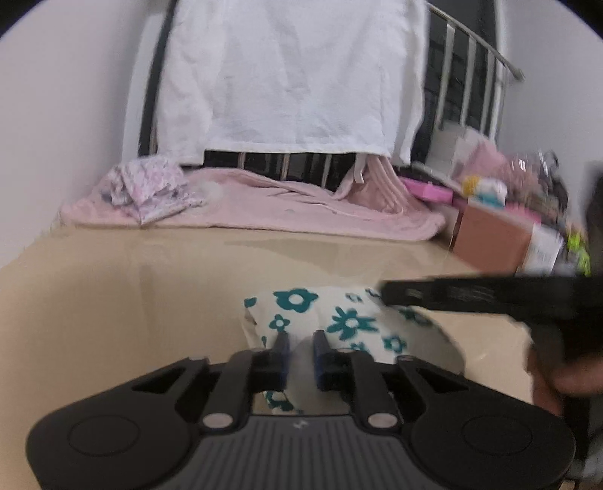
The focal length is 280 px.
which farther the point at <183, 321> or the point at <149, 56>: The point at <149, 56>
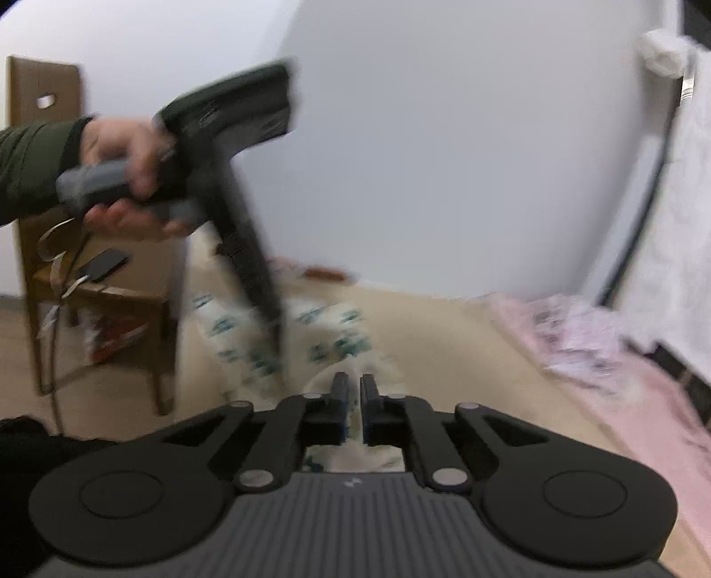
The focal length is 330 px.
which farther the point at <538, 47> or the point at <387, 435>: The point at <538, 47>
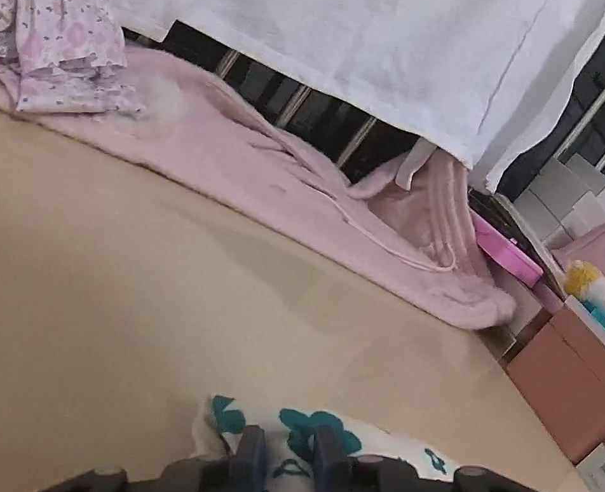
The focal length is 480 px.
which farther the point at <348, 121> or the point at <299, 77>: The point at <348, 121>
